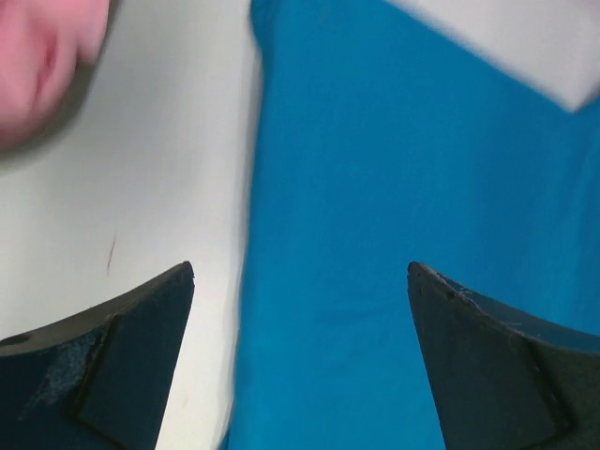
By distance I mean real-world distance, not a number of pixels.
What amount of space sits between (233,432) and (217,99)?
0.258 meters

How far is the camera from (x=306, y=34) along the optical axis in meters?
0.289

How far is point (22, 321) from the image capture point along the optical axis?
23.1 cm

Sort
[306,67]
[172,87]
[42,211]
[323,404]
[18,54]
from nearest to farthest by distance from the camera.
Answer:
[18,54] → [42,211] → [172,87] → [306,67] → [323,404]

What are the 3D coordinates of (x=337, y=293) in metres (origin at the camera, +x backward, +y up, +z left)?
(-0.320, -0.057, -0.030)

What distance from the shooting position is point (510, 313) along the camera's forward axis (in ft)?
0.304

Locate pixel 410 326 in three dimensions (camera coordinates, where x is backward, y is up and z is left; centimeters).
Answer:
(-35.5, -9.6, -10.4)

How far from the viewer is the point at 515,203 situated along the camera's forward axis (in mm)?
400

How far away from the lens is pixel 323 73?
29.8 cm

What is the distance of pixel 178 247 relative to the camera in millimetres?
265

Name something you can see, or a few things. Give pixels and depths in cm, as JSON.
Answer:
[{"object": "pink shirt", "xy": [42, 66], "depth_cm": 17.4}]

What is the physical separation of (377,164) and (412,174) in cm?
4.0

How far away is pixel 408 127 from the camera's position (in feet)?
1.105

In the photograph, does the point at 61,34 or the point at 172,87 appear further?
the point at 172,87

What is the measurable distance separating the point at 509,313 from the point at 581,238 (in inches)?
18.20

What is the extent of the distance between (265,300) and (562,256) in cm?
37.5

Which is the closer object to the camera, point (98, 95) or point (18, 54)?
point (18, 54)

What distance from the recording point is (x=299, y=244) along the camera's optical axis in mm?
301
